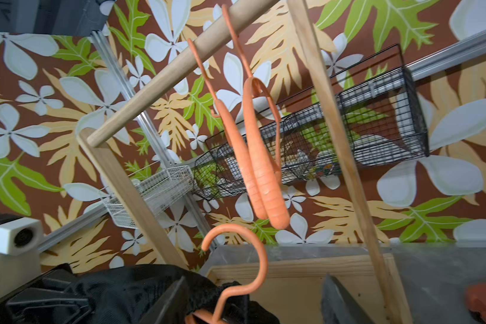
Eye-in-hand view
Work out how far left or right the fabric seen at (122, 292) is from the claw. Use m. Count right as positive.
-0.131

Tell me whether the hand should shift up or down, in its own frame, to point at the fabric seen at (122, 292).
down

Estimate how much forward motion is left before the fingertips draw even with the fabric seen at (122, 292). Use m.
0.067

